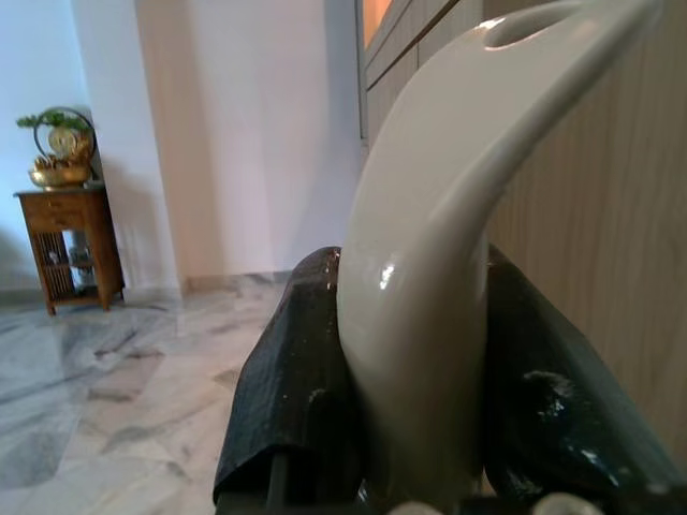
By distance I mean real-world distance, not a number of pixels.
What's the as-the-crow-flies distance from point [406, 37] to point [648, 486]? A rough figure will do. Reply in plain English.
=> Taking depth into account, point [406, 37] and point [648, 486] are 1.16 m apart.
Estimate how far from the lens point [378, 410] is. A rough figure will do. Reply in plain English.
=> In this image, the depth of point [378, 410] is roughly 0.06 m.
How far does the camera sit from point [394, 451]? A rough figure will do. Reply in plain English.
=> By my estimate, point [394, 451] is 0.06 m from the camera.
